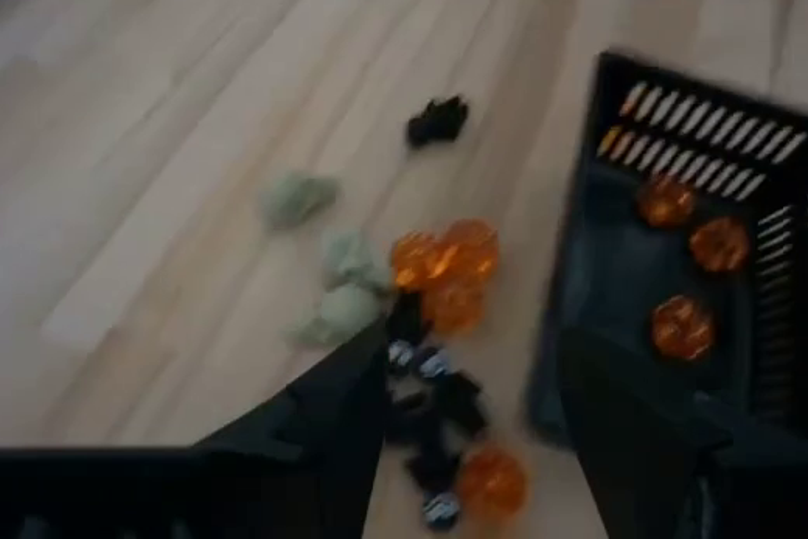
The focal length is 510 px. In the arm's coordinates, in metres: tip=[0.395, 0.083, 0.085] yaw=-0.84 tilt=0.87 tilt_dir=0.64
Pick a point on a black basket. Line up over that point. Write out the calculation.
Black basket: pixel (774, 166)
Where the gripper would land: (443, 427)
Error right in the image ≈ 0.143 m
Error up in the image ≈ 0.107 m
Image right, in the arm's axes = (cos(yaw), sin(yaw)) = (cos(-0.84), sin(-0.84)) = (0.667, -0.745)
Image up, in the arm's axes = (-sin(yaw), cos(yaw)) = (0.745, 0.667)
Move = error right * image right + error up * image up = 0.143 * (0.667, -0.745) + 0.107 * (0.745, 0.667) = (0.175, -0.035) m
Goal = tip + move = (0.395, 0.083) + (0.175, -0.035) = (0.570, 0.048) m
Length of the move = sqrt(0.175^2 + (-0.035)^2) = 0.178 m
Lined up before moving (within 0.02 m)? 0.178 >= 0.02, so no
